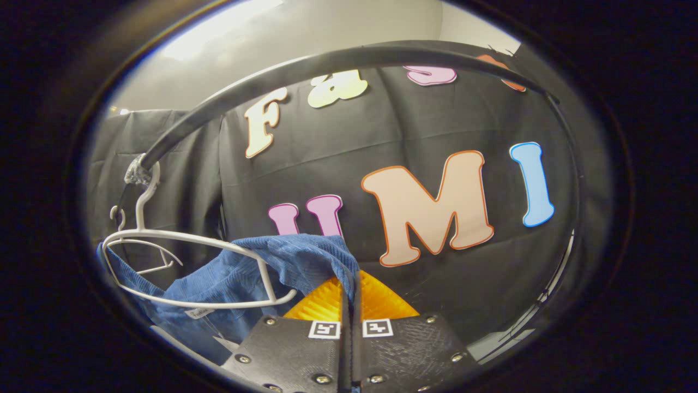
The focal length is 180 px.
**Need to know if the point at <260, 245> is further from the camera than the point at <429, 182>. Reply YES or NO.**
NO

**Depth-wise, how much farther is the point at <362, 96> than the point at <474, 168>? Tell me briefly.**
About 109 millimeters.

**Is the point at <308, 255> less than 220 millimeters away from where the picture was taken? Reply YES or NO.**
YES

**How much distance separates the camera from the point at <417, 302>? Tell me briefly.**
426 millimeters, roughly.

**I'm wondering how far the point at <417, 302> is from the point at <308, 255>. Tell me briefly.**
Just about 497 millimeters.

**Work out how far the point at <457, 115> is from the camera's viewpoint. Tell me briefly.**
Maybe 391 millimeters.

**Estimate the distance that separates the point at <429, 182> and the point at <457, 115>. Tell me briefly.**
Close to 265 millimeters.

